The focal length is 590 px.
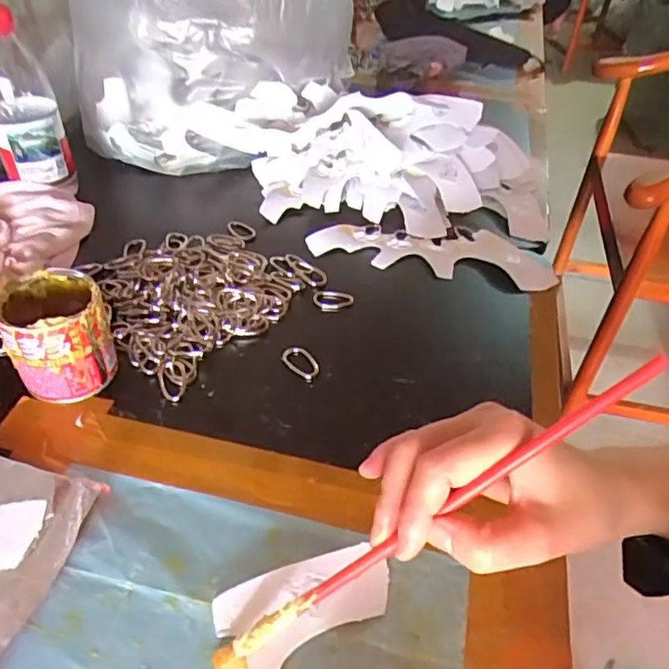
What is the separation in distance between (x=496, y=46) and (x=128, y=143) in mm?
655

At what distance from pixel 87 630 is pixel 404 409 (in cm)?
23.9

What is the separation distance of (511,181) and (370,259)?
0.697ft

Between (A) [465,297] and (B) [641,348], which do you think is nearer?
(A) [465,297]

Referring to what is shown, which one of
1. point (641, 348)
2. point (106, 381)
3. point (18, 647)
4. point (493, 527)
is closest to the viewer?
point (493, 527)

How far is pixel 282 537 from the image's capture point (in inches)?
13.63

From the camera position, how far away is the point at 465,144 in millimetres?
627

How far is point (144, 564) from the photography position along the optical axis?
0.33 m

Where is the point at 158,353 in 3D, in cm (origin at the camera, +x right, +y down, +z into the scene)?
(-13.1, 1.4, 44.1)

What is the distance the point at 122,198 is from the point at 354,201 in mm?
288

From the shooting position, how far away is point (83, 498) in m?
0.35

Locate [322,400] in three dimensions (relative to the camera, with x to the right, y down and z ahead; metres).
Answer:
(-0.009, 0.048, 0.432)

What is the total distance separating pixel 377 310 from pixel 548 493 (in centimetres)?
26.3

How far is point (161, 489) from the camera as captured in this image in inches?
14.48

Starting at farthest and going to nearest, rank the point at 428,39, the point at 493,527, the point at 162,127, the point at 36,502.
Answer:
the point at 428,39, the point at 162,127, the point at 36,502, the point at 493,527

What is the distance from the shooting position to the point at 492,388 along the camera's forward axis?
1.497 feet

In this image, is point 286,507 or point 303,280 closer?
point 286,507

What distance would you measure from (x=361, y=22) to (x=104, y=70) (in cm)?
60.2

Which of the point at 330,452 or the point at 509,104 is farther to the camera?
the point at 509,104

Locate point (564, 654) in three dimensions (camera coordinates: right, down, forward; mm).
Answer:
(117, 164, 303)

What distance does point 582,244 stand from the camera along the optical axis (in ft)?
5.99

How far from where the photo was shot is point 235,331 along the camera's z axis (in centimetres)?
46.6

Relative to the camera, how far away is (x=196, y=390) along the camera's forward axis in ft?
1.41
